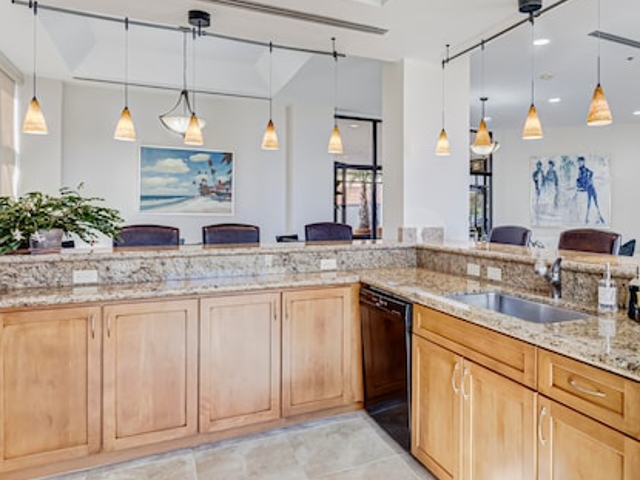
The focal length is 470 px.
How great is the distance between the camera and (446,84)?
438 cm

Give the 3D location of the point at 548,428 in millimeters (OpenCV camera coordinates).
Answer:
(786, 644, 1554)

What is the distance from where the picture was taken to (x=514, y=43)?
4123 millimetres

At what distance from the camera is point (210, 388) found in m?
2.74

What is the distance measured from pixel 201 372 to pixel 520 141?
807 cm

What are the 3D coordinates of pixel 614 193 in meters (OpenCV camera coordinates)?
(5.60, -0.88, 8.21)

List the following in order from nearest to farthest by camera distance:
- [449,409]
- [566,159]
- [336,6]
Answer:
[449,409]
[336,6]
[566,159]

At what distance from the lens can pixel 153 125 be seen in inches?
272

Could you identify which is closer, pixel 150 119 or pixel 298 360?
pixel 298 360

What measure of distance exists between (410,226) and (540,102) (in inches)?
146

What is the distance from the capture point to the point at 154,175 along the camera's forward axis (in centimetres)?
697

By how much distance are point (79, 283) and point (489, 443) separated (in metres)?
2.36

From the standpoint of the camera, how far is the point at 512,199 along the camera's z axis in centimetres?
894

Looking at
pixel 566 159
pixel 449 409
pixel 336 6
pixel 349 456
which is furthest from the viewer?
pixel 566 159

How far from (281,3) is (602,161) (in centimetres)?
758

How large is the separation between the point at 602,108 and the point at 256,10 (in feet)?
8.00

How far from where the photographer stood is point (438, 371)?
2.20 metres

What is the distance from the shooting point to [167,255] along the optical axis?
2996 mm

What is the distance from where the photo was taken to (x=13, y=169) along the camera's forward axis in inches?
247

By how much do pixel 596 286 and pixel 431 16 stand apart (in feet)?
7.30

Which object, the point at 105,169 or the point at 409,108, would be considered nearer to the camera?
the point at 409,108

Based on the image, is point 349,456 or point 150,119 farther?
point 150,119

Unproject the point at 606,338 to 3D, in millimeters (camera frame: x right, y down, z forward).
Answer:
(993, 342, 1524)
